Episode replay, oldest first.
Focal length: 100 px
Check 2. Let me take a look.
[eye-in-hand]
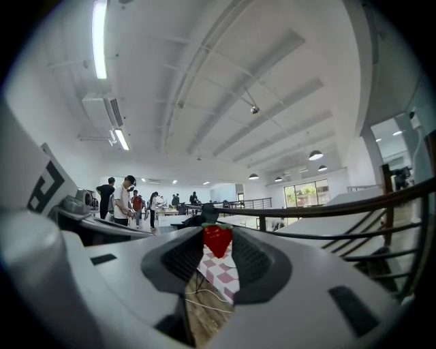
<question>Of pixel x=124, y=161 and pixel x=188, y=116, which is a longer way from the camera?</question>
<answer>Pixel x=124, y=161.</answer>
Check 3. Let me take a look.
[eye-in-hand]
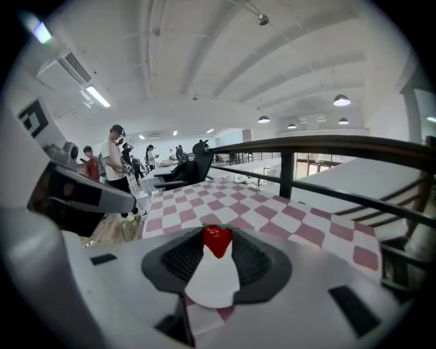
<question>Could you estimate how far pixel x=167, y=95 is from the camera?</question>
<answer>3.00 m.</answer>
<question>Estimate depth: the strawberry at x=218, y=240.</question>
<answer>0.10 m.</answer>
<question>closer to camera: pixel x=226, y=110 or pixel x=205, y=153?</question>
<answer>Pixel x=205, y=153.</answer>
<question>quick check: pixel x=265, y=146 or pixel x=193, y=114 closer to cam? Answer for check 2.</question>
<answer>Pixel x=193, y=114.</answer>
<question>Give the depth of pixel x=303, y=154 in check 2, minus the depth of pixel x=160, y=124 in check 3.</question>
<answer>1.15 m.</answer>
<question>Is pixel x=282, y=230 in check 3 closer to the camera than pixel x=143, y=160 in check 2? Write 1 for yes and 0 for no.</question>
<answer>1</answer>
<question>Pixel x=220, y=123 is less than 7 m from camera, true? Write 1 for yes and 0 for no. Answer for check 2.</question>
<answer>1</answer>
